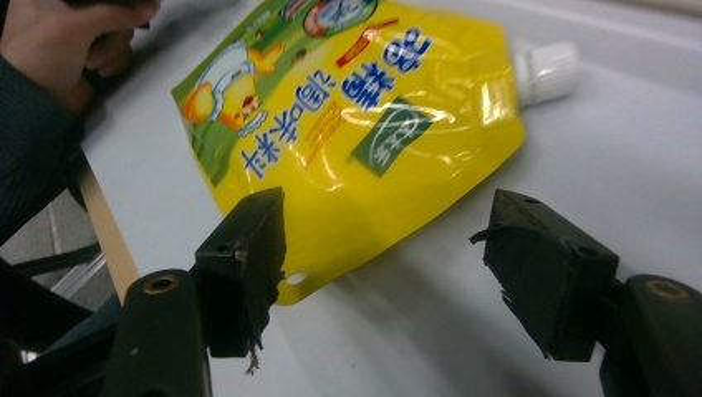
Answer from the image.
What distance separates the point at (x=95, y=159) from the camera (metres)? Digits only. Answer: 0.268
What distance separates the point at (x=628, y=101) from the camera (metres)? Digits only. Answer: 0.134
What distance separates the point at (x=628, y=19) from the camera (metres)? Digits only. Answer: 0.150
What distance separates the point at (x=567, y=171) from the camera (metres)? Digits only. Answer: 0.132
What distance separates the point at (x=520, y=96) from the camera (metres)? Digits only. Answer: 0.140
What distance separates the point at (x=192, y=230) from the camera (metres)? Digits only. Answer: 0.194
